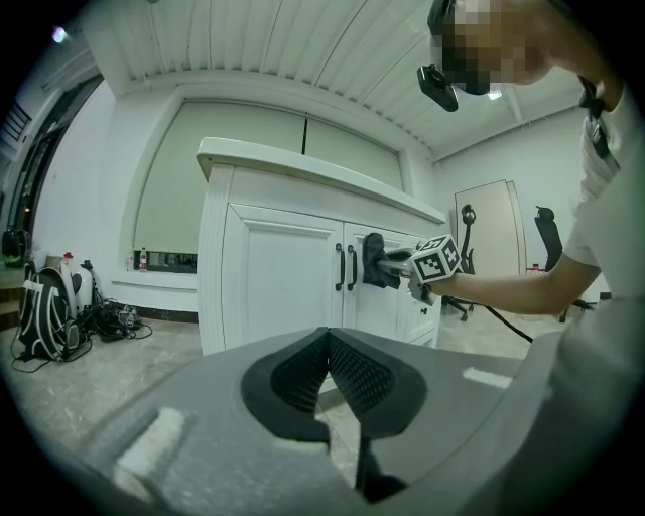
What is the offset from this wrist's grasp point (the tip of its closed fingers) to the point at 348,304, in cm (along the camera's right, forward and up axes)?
(5.7, 28.5, -8.2)

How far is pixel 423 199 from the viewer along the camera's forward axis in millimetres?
2176

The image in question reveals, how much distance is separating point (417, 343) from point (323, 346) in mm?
688

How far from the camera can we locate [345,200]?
405 mm

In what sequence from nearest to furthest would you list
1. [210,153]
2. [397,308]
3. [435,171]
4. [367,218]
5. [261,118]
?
[210,153] → [367,218] → [397,308] → [261,118] → [435,171]

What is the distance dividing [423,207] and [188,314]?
67.12 inches

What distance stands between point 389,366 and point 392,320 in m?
0.502

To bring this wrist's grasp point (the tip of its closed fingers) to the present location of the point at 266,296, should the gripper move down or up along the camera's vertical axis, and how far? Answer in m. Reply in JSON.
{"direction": "down", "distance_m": 0.036}

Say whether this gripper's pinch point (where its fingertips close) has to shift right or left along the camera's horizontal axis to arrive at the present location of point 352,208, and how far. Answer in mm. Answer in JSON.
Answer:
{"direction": "right", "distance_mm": 71}

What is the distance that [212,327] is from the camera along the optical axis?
9.62 inches

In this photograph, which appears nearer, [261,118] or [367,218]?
[367,218]

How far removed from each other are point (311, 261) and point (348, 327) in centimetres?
20.9

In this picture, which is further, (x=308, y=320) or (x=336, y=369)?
(x=308, y=320)

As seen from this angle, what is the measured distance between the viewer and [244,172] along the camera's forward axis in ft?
0.941

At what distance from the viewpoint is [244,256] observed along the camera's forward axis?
28.7cm

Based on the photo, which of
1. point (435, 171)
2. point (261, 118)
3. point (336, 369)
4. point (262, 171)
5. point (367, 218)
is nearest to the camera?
point (336, 369)

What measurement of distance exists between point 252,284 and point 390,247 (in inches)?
16.76

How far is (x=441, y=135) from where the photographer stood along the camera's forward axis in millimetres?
1909

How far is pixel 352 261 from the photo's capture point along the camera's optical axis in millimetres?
403

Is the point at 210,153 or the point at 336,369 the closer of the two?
the point at 336,369

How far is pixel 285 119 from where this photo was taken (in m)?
1.506

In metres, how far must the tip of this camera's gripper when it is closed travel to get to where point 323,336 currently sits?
0.016

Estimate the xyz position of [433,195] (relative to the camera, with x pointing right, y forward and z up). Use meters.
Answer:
(2.024, 2.349, 1.101)

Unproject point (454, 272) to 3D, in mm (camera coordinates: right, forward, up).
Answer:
(270, 260, -38)

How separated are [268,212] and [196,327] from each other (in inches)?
49.28

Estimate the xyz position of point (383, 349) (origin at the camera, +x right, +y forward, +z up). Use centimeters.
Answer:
(3.4, 7.5, -5.4)

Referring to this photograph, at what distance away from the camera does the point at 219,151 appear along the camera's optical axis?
0.236m
